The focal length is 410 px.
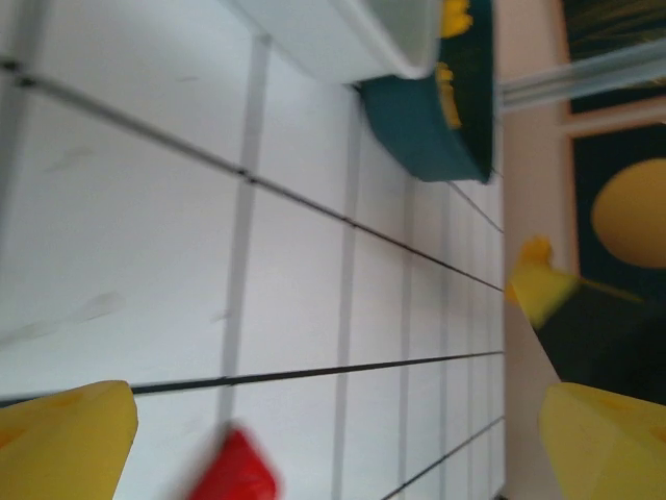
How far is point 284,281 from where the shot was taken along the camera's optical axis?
8.99 inches

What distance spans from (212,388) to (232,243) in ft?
0.220

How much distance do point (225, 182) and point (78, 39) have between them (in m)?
0.078

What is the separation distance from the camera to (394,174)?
1.162 ft

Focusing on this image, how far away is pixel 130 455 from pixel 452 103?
0.405 m

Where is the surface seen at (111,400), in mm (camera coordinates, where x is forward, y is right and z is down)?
(85, -46, 31)

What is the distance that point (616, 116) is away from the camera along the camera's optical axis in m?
0.698

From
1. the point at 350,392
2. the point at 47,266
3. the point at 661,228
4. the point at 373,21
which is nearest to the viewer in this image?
the point at 47,266

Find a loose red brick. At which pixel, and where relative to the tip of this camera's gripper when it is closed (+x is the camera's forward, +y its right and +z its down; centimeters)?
(234, 474), offset (7.9, -4.2, 6.0)

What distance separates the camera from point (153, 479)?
0.519 feet

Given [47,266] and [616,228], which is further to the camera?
[616,228]

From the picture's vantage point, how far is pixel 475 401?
52.1 cm

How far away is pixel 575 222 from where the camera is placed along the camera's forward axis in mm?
698

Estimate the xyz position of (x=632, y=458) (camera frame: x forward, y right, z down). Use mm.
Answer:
(67, 50, 34)

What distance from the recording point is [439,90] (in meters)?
0.264

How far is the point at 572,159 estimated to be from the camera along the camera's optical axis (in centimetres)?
72.1

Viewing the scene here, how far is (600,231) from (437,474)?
0.506 meters

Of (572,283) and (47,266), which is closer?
(47,266)
